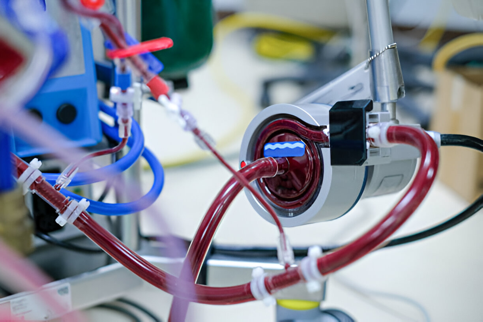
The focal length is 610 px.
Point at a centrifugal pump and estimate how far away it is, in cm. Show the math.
Location: (323, 160)
Opposite edges: (239, 160), (437, 140)
Apparent size = sqrt((437 - 239)^2 + (160 - 140)^2) = 199 px
Physical size: about 15.0 cm
Distance = focal length * physical size / apparent size = 610 * 15.0 / 199 = 46.0 cm
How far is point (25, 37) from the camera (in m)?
0.329
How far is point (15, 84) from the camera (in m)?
0.325
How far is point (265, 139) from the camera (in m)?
0.492
